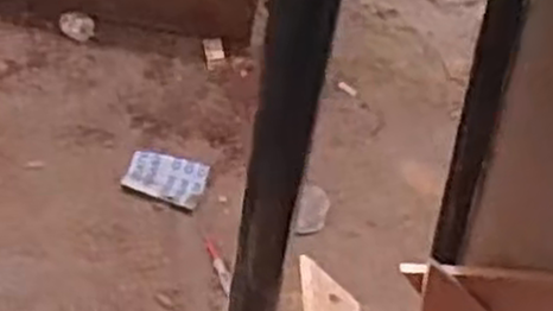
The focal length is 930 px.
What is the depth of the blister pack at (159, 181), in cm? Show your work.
Opposite edges: (128, 164), (205, 190)
Physical span ≈ 10.6 cm
Apparent span = sqrt((205 - 128)^2 + (190 - 164)^2) = 81 px
Distance from the camera = focal length * physical span / apparent span = 930 * 10.6 / 81 = 121.7 cm
